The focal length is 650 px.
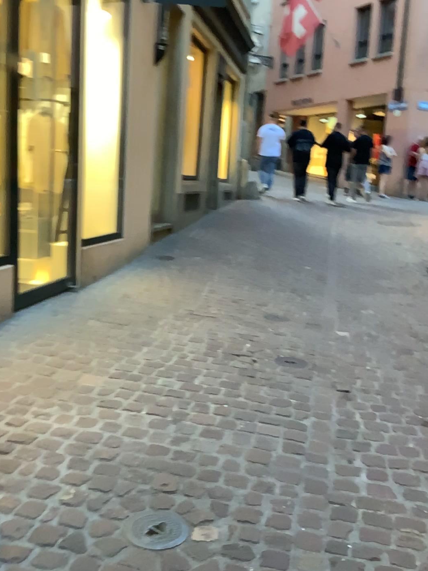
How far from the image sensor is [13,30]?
151 inches

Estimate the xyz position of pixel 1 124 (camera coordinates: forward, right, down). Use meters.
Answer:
(3.87, -1.28, -0.97)

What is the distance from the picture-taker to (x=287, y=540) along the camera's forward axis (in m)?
2.07

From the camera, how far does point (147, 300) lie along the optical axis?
4698 mm

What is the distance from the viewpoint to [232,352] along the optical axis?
12.3 ft

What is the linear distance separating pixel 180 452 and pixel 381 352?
1.82 meters

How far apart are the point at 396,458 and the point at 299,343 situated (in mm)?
1475

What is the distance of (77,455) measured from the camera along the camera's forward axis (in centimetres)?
248

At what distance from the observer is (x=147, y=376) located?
330cm

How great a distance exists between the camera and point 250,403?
10.1ft

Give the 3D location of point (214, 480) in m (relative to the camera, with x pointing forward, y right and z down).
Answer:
(2.39, 0.00, 0.71)

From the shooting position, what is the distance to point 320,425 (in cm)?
292

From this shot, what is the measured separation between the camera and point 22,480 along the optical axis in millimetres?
2284

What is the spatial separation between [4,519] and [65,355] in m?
1.47

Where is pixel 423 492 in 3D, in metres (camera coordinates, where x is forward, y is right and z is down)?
(2.38, 0.76, 0.75)

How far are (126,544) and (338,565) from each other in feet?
2.11
